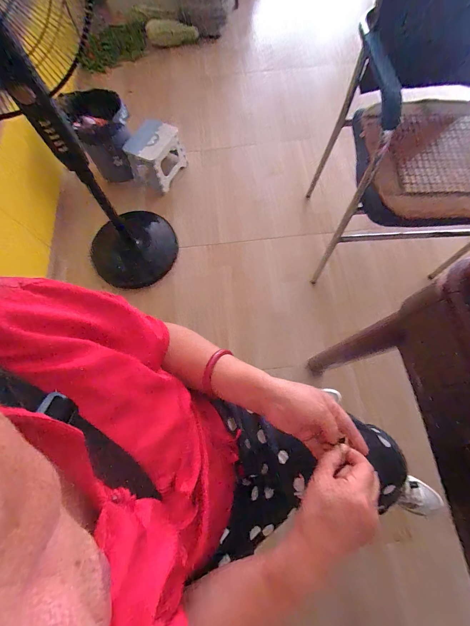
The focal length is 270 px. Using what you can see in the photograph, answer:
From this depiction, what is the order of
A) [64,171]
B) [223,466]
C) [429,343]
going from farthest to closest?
[64,171] → [429,343] → [223,466]

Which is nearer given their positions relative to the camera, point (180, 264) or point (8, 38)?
point (8, 38)

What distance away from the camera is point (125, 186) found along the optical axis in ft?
4.15

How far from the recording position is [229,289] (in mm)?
1140

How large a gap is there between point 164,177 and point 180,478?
1.26 meters

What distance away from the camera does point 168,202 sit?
143.5cm

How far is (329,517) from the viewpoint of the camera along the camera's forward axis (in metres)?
0.28

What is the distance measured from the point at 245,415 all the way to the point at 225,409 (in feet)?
0.11

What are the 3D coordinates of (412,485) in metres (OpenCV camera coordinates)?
(0.457, 0.446, 0.688)

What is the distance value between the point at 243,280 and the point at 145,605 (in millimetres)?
1021

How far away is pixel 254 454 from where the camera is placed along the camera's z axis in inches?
16.51

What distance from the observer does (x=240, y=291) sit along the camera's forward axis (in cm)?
114.1

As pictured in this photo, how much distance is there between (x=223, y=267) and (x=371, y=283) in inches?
24.41

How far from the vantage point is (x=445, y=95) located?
2.628ft

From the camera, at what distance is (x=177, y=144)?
1.22 m

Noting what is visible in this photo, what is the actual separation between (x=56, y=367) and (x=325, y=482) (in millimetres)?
296

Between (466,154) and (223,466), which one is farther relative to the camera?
(466,154)

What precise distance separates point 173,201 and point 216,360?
49.99 inches

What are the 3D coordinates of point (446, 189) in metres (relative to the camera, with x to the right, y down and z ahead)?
(0.577, -0.338, 0.729)

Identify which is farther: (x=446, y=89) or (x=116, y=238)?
(x=116, y=238)

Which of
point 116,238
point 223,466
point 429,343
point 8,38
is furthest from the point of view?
point 116,238

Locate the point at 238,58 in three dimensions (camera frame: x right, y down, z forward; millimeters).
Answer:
(18, -1367, 1431)

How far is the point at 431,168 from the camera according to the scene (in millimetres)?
755
